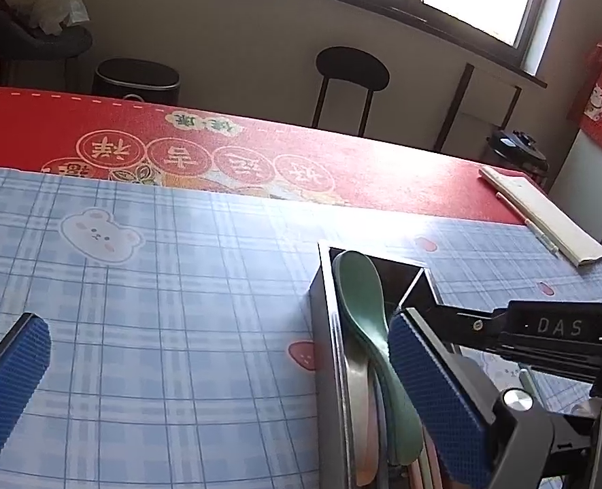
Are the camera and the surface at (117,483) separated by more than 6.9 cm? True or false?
true
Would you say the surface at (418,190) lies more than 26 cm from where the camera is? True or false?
true
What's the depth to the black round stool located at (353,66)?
123.0 cm
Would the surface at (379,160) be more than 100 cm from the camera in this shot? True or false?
false
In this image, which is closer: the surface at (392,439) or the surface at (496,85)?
the surface at (392,439)
